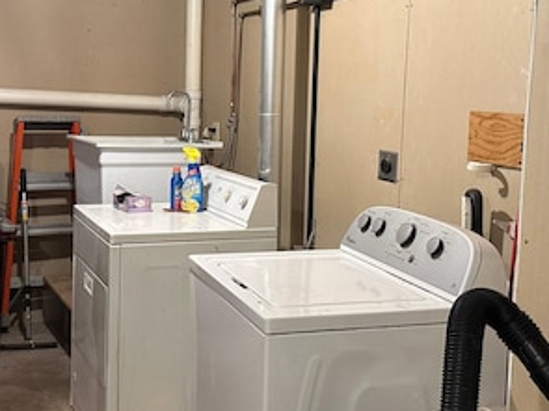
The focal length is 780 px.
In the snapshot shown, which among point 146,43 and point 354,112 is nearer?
point 354,112

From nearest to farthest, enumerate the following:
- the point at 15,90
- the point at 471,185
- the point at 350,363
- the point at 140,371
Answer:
the point at 350,363 → the point at 471,185 → the point at 140,371 → the point at 15,90

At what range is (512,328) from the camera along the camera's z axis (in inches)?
47.8

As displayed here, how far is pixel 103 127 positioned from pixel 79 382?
68.5 inches

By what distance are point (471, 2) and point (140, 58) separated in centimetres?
258

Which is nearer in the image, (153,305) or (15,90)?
(153,305)

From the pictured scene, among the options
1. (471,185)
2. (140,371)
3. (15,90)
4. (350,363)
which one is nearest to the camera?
(350,363)

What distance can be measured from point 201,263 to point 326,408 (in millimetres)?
579

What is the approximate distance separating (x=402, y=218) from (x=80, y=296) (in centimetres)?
149

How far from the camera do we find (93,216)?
2.97 meters

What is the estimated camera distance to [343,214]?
3.09 meters

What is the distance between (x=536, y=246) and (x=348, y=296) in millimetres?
571

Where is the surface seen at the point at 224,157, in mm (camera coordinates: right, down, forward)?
(-277, -265, 4206)

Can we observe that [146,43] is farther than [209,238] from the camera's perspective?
Yes

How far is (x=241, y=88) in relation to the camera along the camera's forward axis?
3.98m

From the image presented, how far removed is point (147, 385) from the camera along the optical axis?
2833 millimetres

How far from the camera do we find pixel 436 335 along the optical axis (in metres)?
1.90

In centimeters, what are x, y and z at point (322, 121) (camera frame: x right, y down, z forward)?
(20, -35, 322)

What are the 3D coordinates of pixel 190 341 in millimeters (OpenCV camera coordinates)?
(-247, 395, 2276)

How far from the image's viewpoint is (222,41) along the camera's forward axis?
419cm

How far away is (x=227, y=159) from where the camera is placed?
13.7 feet

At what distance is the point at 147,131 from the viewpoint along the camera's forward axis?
15.0 ft

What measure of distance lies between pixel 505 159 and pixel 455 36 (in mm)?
472
